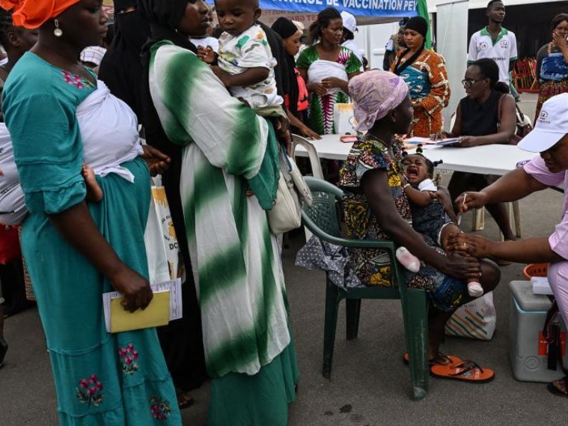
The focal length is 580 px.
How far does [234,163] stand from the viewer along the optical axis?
7.09ft

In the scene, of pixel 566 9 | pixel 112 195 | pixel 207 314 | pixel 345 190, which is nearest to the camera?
pixel 112 195

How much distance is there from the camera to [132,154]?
209 centimetres

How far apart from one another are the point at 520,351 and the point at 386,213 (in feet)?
3.30

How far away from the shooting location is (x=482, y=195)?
3047 mm

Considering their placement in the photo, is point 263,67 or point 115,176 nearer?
point 115,176

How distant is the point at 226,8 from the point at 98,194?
1282 millimetres

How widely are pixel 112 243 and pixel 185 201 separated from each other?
1.31 ft

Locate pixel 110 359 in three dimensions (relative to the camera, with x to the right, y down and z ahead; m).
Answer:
(-0.59, 0.50, 2.08)

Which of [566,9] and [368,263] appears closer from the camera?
[368,263]

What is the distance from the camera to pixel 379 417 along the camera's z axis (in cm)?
266

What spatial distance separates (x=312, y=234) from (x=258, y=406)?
3.35 feet

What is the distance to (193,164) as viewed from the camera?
225 centimetres

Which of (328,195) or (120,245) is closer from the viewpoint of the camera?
(120,245)

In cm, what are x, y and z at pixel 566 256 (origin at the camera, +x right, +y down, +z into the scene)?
(128, 20, 255)

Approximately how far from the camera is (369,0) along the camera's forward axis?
26.0ft

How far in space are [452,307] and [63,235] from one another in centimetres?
175

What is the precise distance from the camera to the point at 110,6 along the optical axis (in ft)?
22.5

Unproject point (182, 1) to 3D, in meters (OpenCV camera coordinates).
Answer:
(-0.37, -0.78, 2.18)

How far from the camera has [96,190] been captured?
192 centimetres

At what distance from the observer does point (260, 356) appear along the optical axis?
238cm

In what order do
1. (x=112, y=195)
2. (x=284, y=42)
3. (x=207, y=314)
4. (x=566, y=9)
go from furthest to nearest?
(x=566, y=9), (x=284, y=42), (x=207, y=314), (x=112, y=195)

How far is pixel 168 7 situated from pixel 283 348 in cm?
141
